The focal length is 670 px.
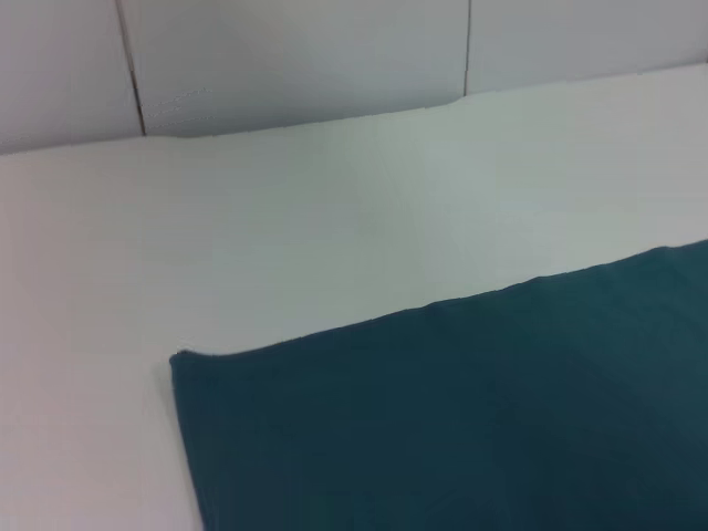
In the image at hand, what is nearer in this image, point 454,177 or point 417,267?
point 417,267

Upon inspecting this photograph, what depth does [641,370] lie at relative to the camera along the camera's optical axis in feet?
1.327

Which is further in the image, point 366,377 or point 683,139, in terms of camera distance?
point 683,139

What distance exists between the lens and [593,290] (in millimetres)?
476

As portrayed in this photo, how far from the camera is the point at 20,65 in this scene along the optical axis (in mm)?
690

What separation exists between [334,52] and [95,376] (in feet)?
1.605

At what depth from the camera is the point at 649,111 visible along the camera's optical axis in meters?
0.778

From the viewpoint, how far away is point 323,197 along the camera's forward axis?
0.620m

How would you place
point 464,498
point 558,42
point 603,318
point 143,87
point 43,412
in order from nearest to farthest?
point 464,498, point 43,412, point 603,318, point 143,87, point 558,42

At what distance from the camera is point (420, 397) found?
38.7 cm

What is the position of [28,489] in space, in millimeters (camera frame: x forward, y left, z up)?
(344, 161, -111)

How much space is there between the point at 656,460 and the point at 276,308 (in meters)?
0.253

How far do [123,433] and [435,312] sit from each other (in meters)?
0.209

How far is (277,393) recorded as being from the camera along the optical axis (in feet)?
1.286

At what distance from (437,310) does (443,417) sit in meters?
0.100

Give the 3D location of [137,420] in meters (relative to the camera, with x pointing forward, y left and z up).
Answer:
(0.383, 0.118, -0.085)

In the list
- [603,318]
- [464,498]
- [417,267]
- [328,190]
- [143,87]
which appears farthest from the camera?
[143,87]

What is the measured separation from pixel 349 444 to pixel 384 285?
0.157 meters

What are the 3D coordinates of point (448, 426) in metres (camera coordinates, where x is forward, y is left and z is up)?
(0.369, -0.055, -0.085)

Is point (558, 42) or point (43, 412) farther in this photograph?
point (558, 42)

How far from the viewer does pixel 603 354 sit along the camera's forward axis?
0.417 metres

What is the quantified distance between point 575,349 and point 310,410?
171mm

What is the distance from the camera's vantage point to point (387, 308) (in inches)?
18.41
